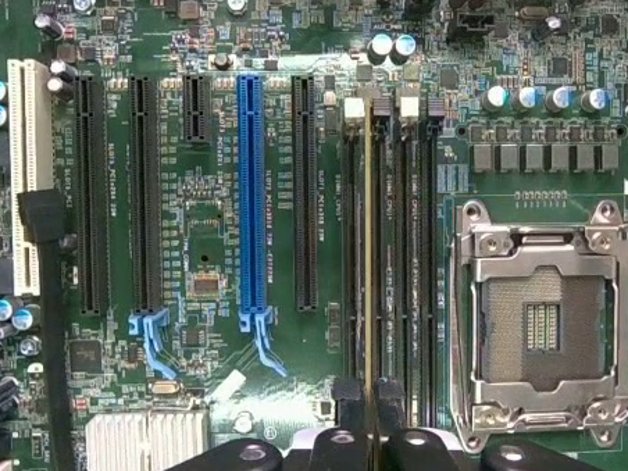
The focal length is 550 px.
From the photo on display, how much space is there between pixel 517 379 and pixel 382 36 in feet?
0.48

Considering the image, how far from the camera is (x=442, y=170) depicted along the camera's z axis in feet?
0.71

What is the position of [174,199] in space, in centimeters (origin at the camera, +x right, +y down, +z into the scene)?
(-5.4, -1.4, 21.6)

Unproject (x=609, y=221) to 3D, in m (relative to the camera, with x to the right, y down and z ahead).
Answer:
(0.121, -0.006, 0.217)

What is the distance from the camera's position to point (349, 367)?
0.721ft

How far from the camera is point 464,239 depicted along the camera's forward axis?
0.709 ft

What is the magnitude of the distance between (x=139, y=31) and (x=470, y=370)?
187 millimetres

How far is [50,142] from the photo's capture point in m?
0.21

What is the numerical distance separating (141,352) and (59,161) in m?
0.08

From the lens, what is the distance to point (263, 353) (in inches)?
8.04

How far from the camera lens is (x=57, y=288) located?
205 mm

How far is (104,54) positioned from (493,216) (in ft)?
0.54

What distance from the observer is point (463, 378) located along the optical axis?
0.22 meters

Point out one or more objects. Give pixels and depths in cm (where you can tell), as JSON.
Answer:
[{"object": "open processor socket", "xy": [543, 329], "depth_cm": 21.9}, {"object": "motherboard", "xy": [217, 235], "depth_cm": 21.7}, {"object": "ram", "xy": [368, 261]}]

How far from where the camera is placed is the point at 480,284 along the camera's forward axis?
21.6cm
